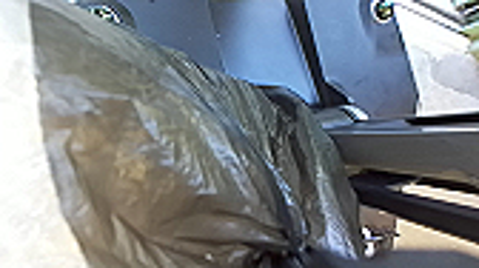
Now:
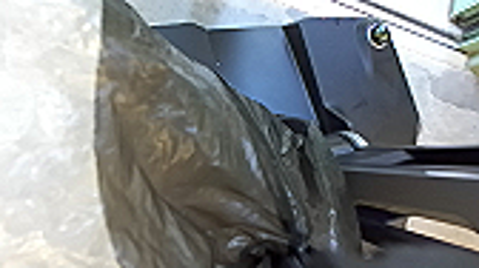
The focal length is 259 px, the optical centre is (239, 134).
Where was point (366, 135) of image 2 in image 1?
[366, 109]
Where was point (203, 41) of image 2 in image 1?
[203, 7]
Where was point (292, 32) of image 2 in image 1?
[294, 3]
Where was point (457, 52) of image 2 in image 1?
[460, 35]
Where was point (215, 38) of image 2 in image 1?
[215, 7]
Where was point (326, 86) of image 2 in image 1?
[327, 61]
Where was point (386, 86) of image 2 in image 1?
[387, 63]
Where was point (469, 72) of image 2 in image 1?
[470, 57]
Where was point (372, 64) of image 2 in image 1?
[374, 39]
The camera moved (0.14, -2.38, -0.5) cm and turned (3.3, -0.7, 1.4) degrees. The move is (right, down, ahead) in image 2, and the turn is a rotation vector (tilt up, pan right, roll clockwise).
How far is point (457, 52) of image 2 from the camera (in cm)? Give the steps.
Match in image 1: (460, 35)
Lens distortion: small
Corrected for the turn = (460, 35) rotated by (-3.3, 0.7, -1.4) degrees = (459, 46)
Parallax in y = 46 - 52 = -6 px, too small to triangulate
Estimated depth ≈ 106.5 cm
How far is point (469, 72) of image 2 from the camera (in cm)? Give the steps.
Match in image 1: (470, 57)
Lens distortion: small
Corrected for the turn = (470, 57) rotated by (-3.3, 0.7, -1.4) degrees = (470, 67)
Parallax in y = 67 - 72 = -5 px, too small to triangulate
Estimated depth ≈ 107.0 cm
